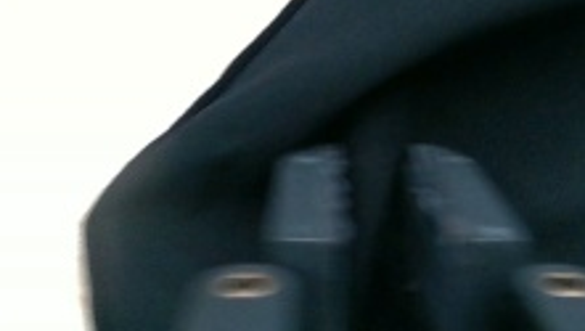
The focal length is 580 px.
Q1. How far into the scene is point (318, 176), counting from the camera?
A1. 0.091 metres

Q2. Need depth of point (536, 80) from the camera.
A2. 0.124 metres

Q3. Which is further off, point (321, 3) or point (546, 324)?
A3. point (321, 3)

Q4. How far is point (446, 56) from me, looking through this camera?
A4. 0.126 metres

